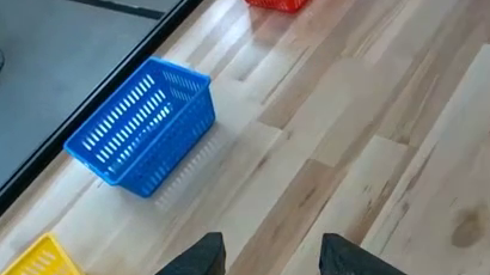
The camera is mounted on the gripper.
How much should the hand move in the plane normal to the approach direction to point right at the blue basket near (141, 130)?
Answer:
Left 138 millimeters / down 47 millimeters.
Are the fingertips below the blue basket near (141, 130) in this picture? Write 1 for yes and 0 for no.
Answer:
1.
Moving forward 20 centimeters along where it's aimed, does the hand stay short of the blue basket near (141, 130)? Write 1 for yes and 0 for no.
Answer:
1
